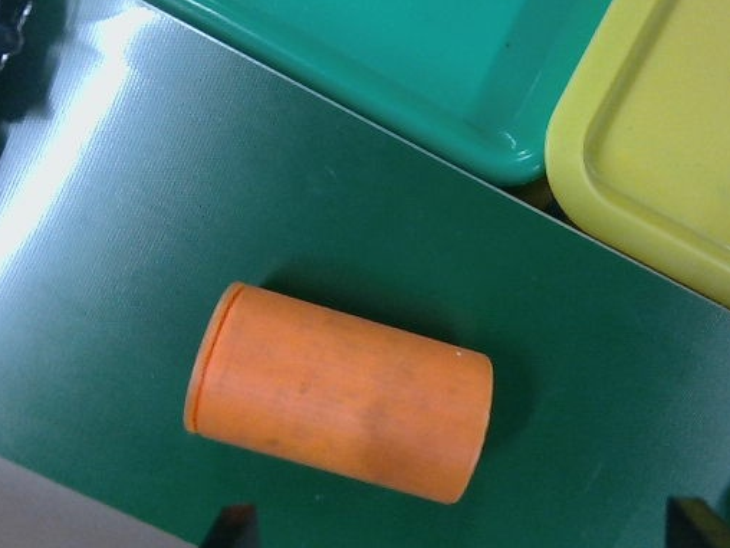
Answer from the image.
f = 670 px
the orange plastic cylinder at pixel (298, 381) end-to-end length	8.1 cm
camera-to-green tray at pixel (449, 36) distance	27.1 cm
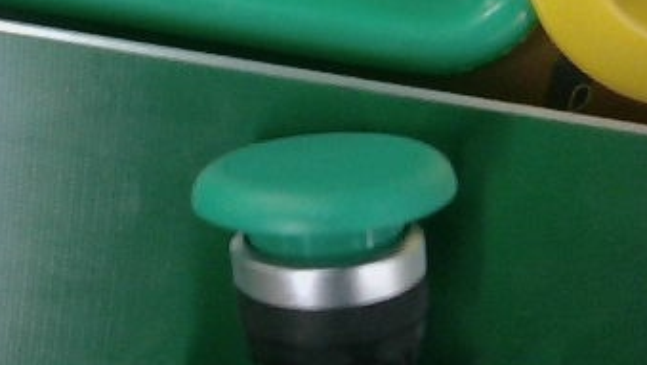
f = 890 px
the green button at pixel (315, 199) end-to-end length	4.1 cm
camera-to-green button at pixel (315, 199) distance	13.4 cm
